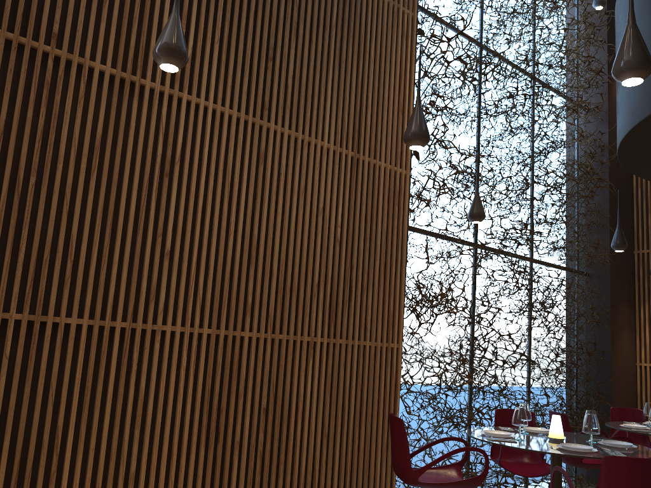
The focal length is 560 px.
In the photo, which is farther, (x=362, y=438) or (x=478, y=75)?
(x=478, y=75)

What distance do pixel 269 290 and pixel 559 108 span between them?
19.7 feet

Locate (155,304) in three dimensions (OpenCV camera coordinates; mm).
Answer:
(-1338, 353, 4434)

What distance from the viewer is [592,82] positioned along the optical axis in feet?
30.5

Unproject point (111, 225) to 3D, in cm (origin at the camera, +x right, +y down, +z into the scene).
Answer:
(-160, -25, 422)

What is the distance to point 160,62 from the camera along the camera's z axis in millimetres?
3090

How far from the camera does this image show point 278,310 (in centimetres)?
508

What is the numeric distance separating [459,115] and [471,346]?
10.3 feet

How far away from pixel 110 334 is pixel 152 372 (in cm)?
43

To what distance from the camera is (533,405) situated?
27.1 ft

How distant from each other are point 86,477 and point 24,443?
49cm

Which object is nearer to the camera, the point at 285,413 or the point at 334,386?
the point at 285,413

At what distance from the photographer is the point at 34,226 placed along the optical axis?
394 cm

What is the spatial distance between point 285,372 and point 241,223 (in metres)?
1.40

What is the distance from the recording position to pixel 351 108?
5.84 metres

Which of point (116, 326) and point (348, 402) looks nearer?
point (116, 326)

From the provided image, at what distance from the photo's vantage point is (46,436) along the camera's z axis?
383 cm

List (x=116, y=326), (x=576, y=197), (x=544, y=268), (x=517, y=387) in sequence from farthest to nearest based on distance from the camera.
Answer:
(x=576, y=197) > (x=544, y=268) > (x=517, y=387) > (x=116, y=326)

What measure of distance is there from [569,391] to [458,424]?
10.1 ft

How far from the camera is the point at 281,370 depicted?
5056 millimetres

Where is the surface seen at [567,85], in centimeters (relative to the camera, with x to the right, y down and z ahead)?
(409, -294, 954)

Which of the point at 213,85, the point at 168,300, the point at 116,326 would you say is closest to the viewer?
the point at 116,326

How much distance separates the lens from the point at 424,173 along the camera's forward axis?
7183 millimetres
